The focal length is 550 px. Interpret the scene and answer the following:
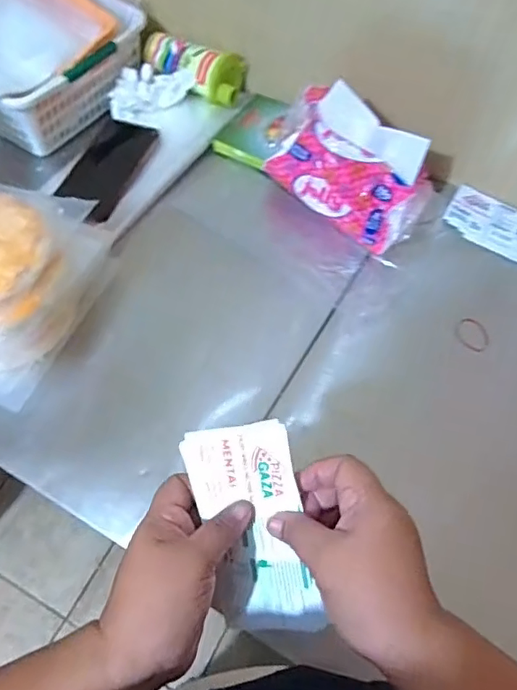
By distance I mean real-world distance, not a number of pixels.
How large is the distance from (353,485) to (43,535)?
1.052 metres

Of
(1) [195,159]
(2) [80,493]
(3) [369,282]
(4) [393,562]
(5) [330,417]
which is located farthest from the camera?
(1) [195,159]

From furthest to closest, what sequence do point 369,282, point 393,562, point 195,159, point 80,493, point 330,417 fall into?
point 195,159 → point 369,282 → point 330,417 → point 80,493 → point 393,562

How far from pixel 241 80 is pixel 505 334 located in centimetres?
47.5

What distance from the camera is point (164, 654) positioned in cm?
30.9

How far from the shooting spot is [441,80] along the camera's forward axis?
65.2 centimetres

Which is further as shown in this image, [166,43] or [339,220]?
[166,43]

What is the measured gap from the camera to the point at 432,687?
27.5 cm

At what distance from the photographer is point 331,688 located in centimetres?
35.4

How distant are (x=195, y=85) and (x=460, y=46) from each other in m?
0.339

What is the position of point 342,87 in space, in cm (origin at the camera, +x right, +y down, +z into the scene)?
(9.5, -29.1, 62.4)

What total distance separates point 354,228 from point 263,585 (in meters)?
0.432

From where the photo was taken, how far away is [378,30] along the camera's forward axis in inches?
26.17

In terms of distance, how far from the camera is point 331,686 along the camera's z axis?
14.13 inches

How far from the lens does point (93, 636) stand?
12.37 inches

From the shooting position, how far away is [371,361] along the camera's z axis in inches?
24.38

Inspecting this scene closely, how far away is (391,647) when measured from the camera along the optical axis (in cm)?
28.4

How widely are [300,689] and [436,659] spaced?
0.373 feet

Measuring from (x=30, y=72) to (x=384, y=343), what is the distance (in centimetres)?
53.9

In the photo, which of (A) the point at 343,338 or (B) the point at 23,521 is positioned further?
(B) the point at 23,521

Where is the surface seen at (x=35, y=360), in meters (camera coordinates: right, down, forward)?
(-0.232, 0.016, 0.575)

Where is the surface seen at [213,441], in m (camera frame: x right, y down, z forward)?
(-0.030, 0.063, 0.361)

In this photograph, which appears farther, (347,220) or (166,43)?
(166,43)
